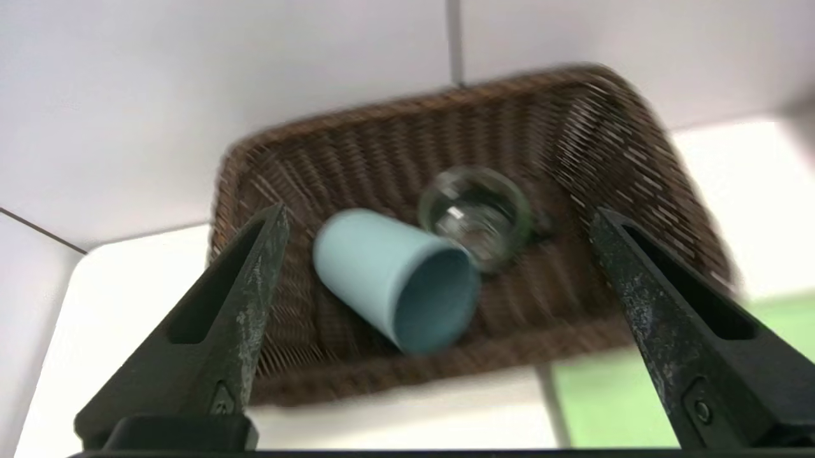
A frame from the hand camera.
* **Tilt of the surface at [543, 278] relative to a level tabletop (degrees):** 2
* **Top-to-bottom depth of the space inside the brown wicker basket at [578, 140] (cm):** 10.0
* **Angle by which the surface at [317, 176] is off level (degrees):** 81
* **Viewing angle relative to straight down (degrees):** 31
